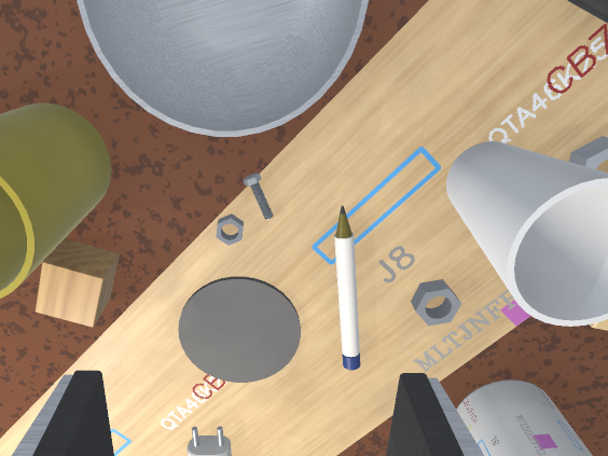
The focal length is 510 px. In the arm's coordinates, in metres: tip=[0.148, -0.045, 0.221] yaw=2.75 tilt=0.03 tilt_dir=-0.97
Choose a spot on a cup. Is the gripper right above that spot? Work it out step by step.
Cup: pixel (553, 244)
Where the gripper would land: (264, 163)
Offset right in the picture ≈ 0.152 m
Offset up in the picture ≈ -0.024 m
Picture right, in the arm's axes = (cos(yaw), sin(yaw)) = (cos(2.75), sin(2.75)) = (-0.924, 0.382)
Picture up, in the arm's axes = (-sin(yaw), cos(yaw)) = (-0.382, -0.924)
Move = offset right × picture right + offset up × picture up = 0.152 × (-0.924, 0.382) + (-0.024) × (-0.382, -0.924) = (-0.131, 0.080) m
Goal = tip + move = (0.148, -0.045) + (-0.131, 0.080) = (0.017, 0.035) m
Length of the move = √((-0.131)² + 0.080²) = 0.153 m
Lined up (within 0.02 m)? 0.153 ≥ 0.02, so no
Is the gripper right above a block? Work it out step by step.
Block: pixel (77, 282)
Where the gripper would land: (264, 163)
Offset right in the picture ≈ -0.109 m
Offset up in the picture ≈ -0.066 m
Picture right, in the arm's axes = (cos(yaw), sin(yaw)) = (cos(2.75), sin(2.75)) = (-0.924, 0.382)
Picture up, in the arm's axes = (-sin(yaw), cos(yaw)) = (-0.382, -0.924)
Move = offset right × picture right + offset up × picture up = -0.109 × (-0.924, 0.382) + (-0.066) × (-0.382, -0.924) = (0.126, 0.019) m
Goal = tip + move = (0.148, -0.045) + (0.126, 0.019) = (0.274, -0.026) m
Length of the move = √(0.126² + 0.019²) = 0.127 m
Lined up (within 0.02 m)? 0.127 ≥ 0.02, so no
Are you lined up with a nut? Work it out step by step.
Nut: pixel (226, 237)
Where the gripper would land: (264, 163)
Offset right in the picture ≈ -0.022 m
Offset up in the picture ≈ -0.047 m
Picture right, in the arm's axes = (cos(yaw), sin(yaw)) = (cos(2.75), sin(2.75)) = (-0.924, 0.382)
Picture up, in the arm's axes = (-sin(yaw), cos(yaw)) = (-0.382, -0.924)
Move = offset right × picture right + offset up × picture up = -0.022 × (-0.924, 0.382) + (-0.047) × (-0.382, -0.924) = (0.038, 0.035) m
Goal = tip + move = (0.148, -0.045) + (0.038, 0.035) = (0.186, -0.010) m
Length of the move = √(0.038² + 0.035²) = 0.052 m
Lined up (within 0.02 m)? 0.052 ≥ 0.02, so no
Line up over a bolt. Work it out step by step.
Bolt: pixel (259, 194)
Where the gripper would land: (264, 163)
Offset right in the picture ≈ -0.003 m
Offset up in the picture ≈ -0.017 m
Picture right, in the arm's axes = (cos(yaw), sin(yaw)) = (cos(2.75), sin(2.75)) = (-0.924, 0.382)
Picture up, in the arm's axes = (-sin(yaw), cos(yaw)) = (-0.382, -0.924)
Move = offset right × picture right + offset up × picture up = -0.003 × (-0.924, 0.382) + (-0.017) × (-0.382, -0.924) = (0.009, 0.015) m
Goal = tip + move = (0.148, -0.045) + (0.009, 0.015) = (0.157, -0.030) m
Length of the move = √(0.009² + 0.015²) = 0.017 m
Lined up before moving (within 0.02 m)? 0.017 < 0.02, so yes
